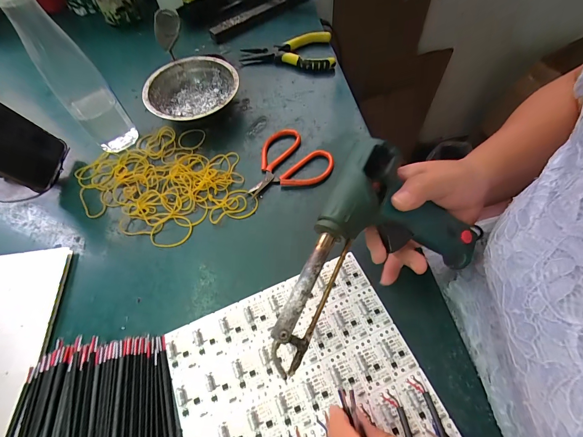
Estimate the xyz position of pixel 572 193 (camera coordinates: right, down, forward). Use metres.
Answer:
(0.180, -0.016, 0.184)

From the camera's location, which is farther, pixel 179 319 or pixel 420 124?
pixel 420 124

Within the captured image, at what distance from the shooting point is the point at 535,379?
0.172m

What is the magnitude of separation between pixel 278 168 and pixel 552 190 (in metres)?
0.262

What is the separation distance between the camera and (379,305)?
27.8 centimetres

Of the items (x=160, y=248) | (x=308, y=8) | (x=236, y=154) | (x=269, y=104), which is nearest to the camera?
(x=160, y=248)

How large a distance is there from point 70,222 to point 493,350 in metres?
0.454

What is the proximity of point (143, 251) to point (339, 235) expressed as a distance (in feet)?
0.746

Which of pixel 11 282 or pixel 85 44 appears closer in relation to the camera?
pixel 11 282

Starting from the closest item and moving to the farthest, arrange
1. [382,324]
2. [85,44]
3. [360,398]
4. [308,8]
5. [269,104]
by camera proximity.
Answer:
[360,398]
[382,324]
[269,104]
[308,8]
[85,44]

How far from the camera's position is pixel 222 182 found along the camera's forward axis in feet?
1.155

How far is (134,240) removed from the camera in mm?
325

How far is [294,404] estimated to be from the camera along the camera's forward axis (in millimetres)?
242

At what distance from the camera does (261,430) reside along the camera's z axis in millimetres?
234

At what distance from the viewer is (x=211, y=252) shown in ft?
1.034

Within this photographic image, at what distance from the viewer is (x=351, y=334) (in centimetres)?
26.7

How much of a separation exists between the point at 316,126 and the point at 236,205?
160 mm

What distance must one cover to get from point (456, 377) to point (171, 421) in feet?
0.803

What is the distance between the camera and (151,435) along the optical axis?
0.757ft

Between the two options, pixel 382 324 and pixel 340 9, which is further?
pixel 340 9

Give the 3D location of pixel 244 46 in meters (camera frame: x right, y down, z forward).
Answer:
(-0.076, -0.275, 0.457)

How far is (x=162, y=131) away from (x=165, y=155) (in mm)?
39

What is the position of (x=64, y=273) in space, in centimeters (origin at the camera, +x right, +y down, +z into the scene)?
(-24.0, 5.9, 30.4)
